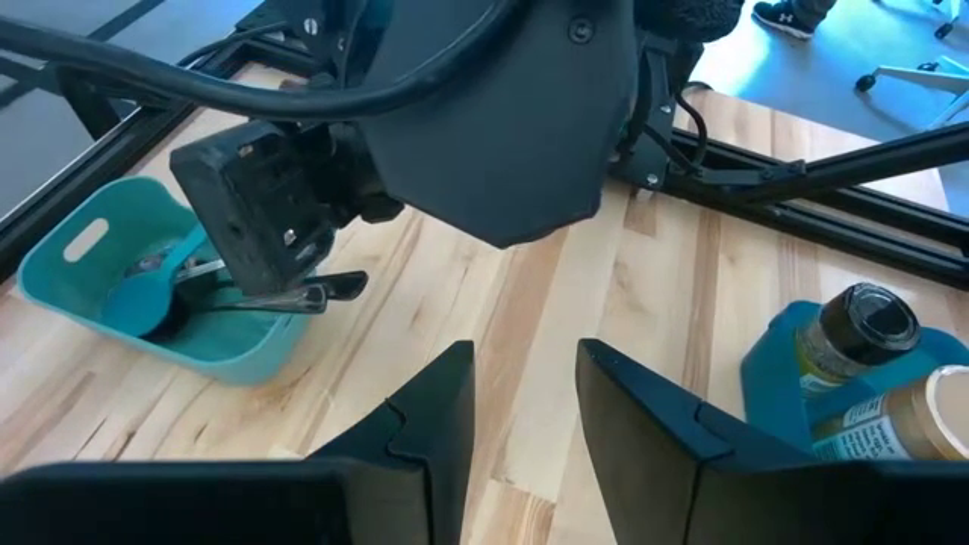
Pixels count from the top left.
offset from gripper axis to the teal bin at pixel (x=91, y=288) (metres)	0.272 left, 0.061 down
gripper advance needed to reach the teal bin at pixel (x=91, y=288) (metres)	0.201
